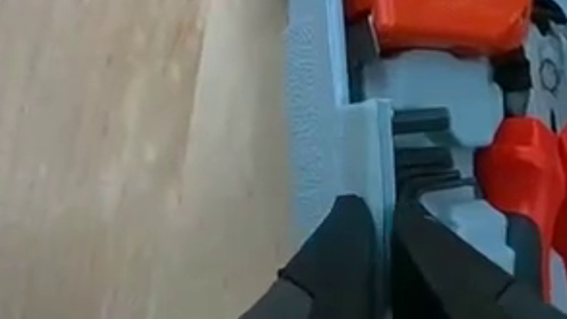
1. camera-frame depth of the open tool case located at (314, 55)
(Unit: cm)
approximately 12.6 cm
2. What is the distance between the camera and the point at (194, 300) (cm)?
approximately 13.1 cm
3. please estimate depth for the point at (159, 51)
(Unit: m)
approximately 0.128 m
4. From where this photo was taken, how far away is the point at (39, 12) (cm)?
approximately 11.4 cm
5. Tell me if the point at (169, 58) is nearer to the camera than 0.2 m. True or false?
true
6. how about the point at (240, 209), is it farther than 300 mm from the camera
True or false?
false
